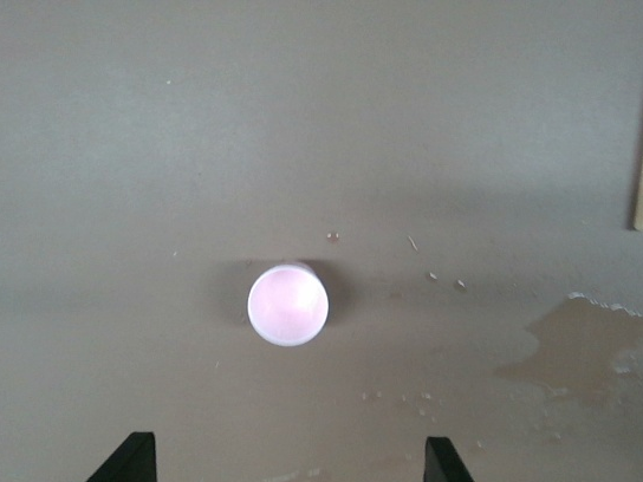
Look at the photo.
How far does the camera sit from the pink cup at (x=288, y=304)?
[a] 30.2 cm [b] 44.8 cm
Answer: b
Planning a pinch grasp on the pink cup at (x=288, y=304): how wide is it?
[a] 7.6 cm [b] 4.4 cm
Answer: a
